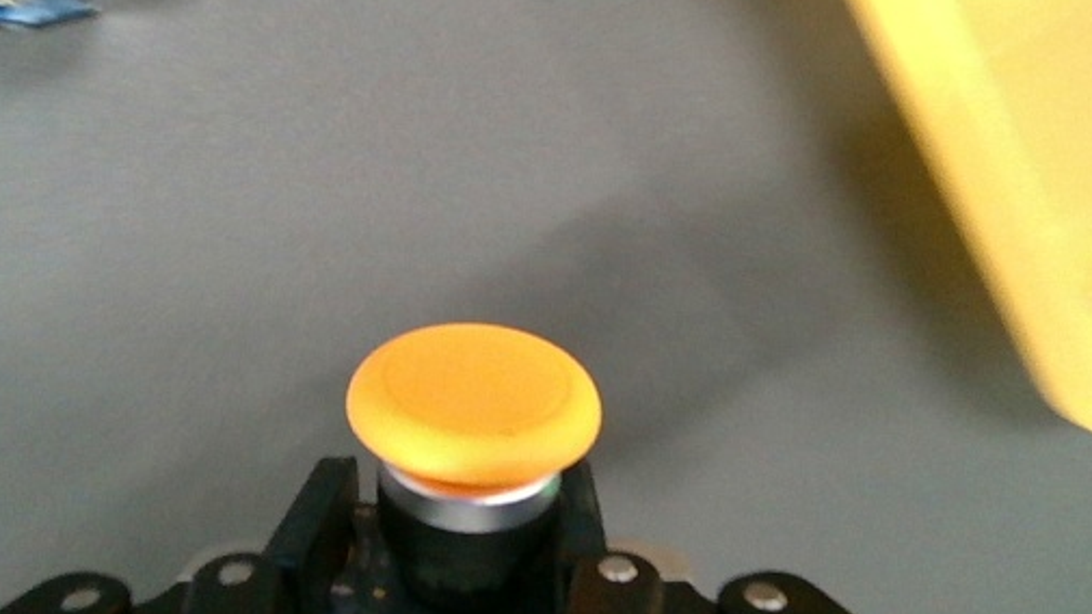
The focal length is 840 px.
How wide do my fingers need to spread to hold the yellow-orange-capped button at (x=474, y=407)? 40 millimetres
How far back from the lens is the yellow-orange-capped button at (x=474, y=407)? 130 millimetres
